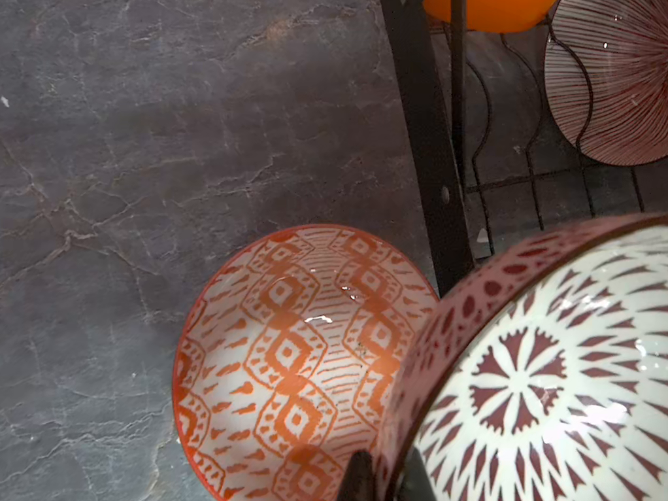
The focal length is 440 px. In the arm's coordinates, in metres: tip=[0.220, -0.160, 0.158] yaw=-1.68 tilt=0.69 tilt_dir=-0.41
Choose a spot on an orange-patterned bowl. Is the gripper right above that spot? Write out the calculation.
Orange-patterned bowl: pixel (291, 376)
Spot straight below the gripper: (385, 471)
Error right in the image ≈ -0.015 m
Error up in the image ≈ 0.001 m
Image right, in the arm's axes = (cos(yaw), sin(yaw)) = (cos(-1.68), sin(-1.68)) = (-0.109, -0.994)
Image up, in the arm's axes = (-sin(yaw), cos(yaw)) = (0.994, -0.109)
Move = error right * image right + error up * image up = -0.015 * (-0.109, -0.994) + 0.001 * (0.994, -0.109) = (0.003, 0.015) m
Target = tip + move = (0.220, -0.160) + (0.003, 0.015) = (0.223, -0.145) m
Length of the move = sqrt(0.003^2 + 0.015^2) = 0.015 m
Lined up (within 0.02 m)? 0.015 < 0.02, so yes
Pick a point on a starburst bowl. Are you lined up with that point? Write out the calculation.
Starburst bowl: pixel (592, 430)
Spot straight below the gripper: (385, 471)
Error right in the image ≈ 0.076 m
Error up in the image ≈ -0.003 m
Image right, in the arm's axes = (cos(yaw), sin(yaw)) = (cos(-1.68), sin(-1.68)) = (-0.109, -0.994)
Image up, in the arm's axes = (-sin(yaw), cos(yaw)) = (0.994, -0.109)
Move = error right * image right + error up * image up = 0.076 * (-0.109, -0.994) + (-0.003) * (0.994, -0.109) = (-0.011, -0.075) m
Target = tip + move = (0.220, -0.160) + (-0.011, -0.075) = (0.209, -0.235) m
Length of the move = sqrt((-0.011)^2 + (-0.075)^2) = 0.076 m
Lined up (within 0.02 m)? 0.076 >= 0.02, so no
